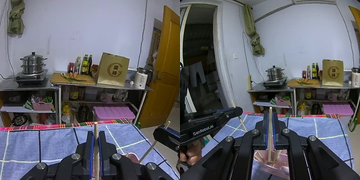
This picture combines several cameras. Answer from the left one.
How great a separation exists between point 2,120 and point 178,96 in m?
4.259

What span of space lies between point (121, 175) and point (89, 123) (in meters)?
0.532

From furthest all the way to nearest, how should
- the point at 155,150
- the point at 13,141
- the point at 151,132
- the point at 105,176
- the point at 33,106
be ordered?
the point at 151,132 > the point at 33,106 > the point at 155,150 > the point at 13,141 > the point at 105,176

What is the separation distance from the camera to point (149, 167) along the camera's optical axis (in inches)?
2.14

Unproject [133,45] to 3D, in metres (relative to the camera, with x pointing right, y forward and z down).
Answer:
(0.621, 1.493, -0.672)

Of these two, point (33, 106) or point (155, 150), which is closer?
point (155, 150)

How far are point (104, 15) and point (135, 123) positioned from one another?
5.099 feet

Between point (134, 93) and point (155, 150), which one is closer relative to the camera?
point (155, 150)

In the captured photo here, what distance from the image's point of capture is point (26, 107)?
1.087 m

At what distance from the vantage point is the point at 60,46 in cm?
133.2

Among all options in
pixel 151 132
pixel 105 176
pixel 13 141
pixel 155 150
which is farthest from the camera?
pixel 151 132

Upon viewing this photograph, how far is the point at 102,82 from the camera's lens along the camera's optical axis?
45.70 inches

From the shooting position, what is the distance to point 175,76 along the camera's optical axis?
1.409 m

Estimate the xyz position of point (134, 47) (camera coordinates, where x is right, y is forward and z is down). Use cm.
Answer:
(63.5, 150.3, -65.3)

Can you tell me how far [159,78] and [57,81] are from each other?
1.273m

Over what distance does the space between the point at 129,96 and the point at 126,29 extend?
1.017 metres

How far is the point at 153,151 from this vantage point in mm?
400

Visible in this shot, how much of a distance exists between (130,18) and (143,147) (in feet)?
5.356

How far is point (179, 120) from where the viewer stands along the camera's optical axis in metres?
2.008

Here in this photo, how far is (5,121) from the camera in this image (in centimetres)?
105.7

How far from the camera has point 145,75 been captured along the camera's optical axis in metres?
1.177

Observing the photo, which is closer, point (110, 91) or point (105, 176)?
point (105, 176)

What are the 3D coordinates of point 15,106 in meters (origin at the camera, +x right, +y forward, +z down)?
(-0.840, 1.069, 0.158)
